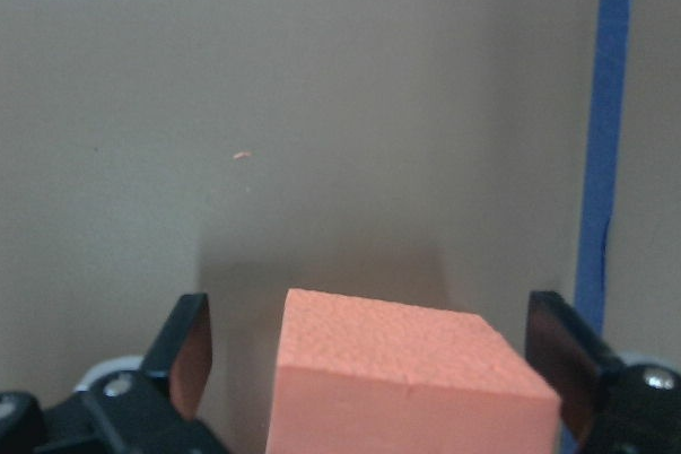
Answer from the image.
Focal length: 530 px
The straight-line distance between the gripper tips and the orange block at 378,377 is 5.3 cm.
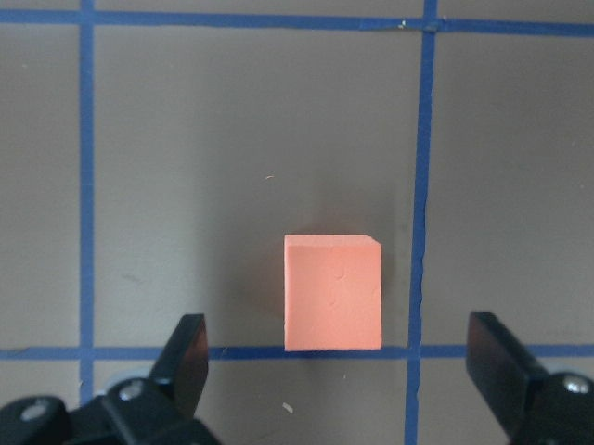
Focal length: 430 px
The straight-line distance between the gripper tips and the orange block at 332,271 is 10.2 cm.
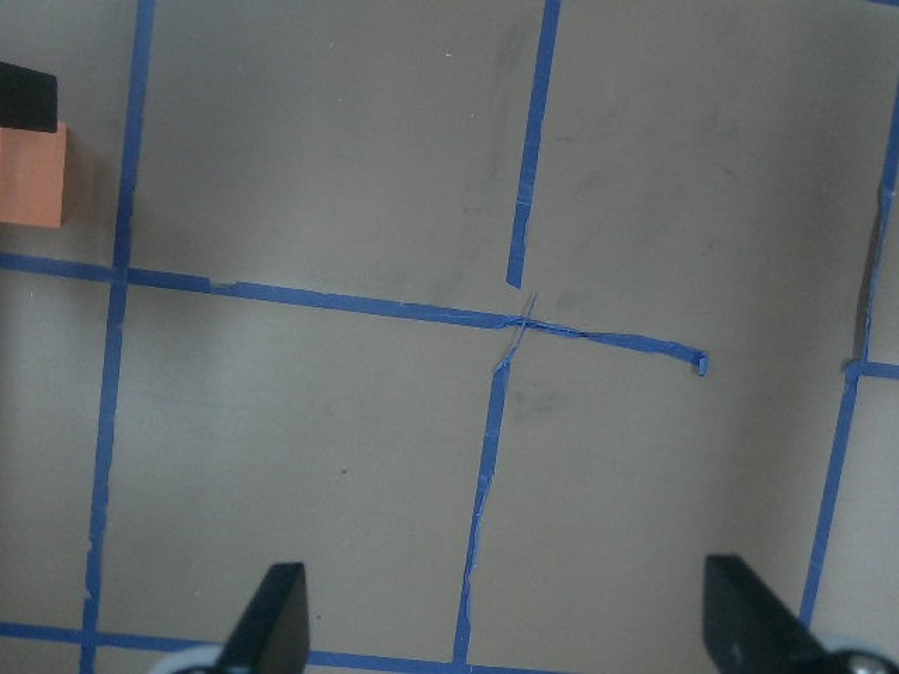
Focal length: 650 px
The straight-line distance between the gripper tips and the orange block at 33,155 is 36.3 cm.
